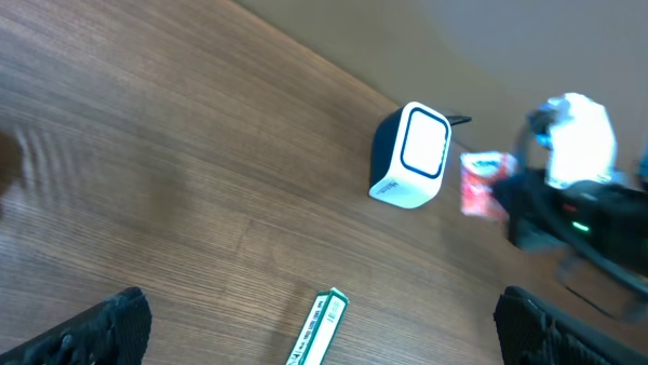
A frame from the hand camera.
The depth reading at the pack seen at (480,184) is forty centimetres.
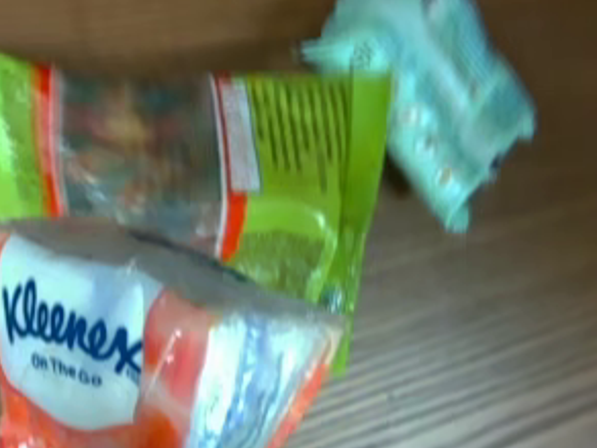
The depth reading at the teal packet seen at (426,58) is thirty-two centimetres.
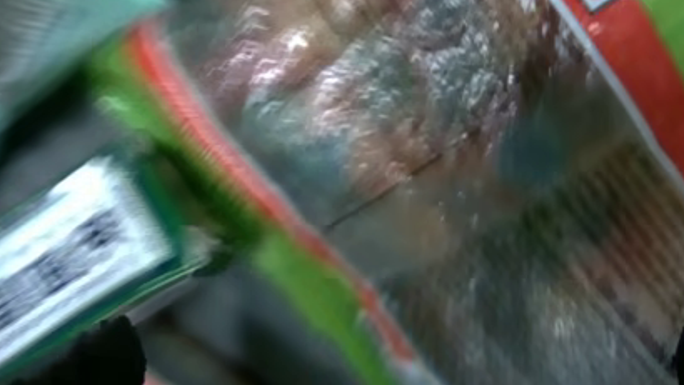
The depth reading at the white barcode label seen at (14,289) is thirteen centimetres.
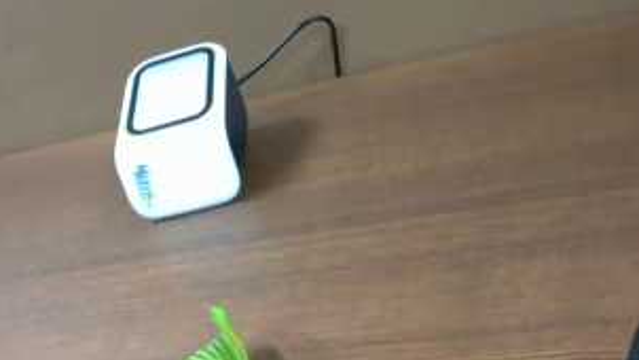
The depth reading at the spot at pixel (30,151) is seventy-two centimetres.
